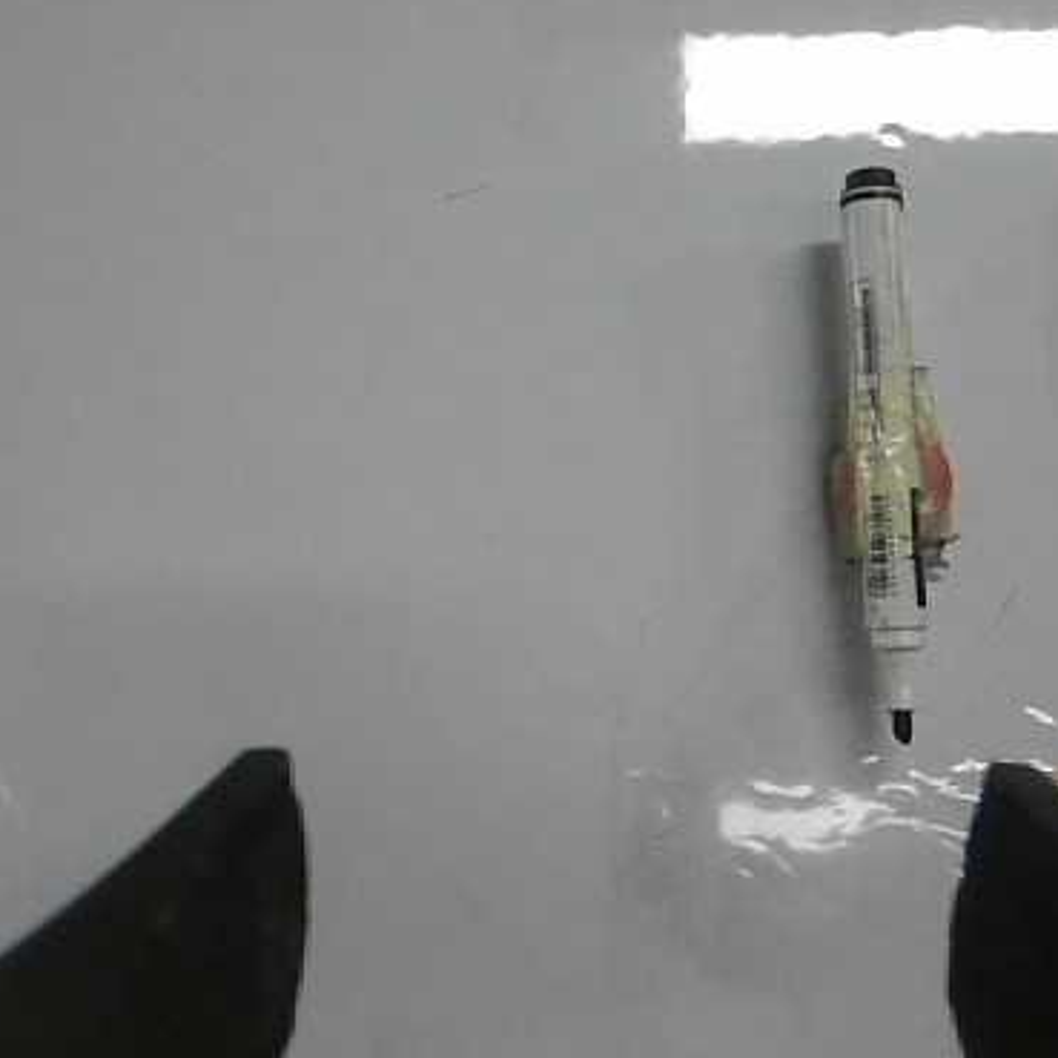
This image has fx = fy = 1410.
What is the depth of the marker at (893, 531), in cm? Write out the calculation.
True span: about 13.6 cm
Edge pixels: (876, 167), (903, 740)
Span in pixels = sqrt((903 - 876)^2 + (740 - 167)^2) = 574 px
Depth = focal length * true span / span in pixels = 1410 * 13.6 / 574 = 33.4 cm
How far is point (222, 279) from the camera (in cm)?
35.7
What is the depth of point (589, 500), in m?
0.351
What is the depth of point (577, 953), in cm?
33.0
